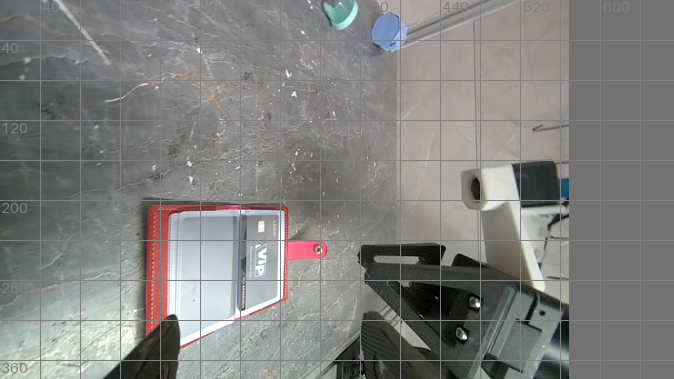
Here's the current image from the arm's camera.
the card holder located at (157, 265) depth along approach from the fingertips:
0.069 metres
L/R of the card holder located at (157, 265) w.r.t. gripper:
left
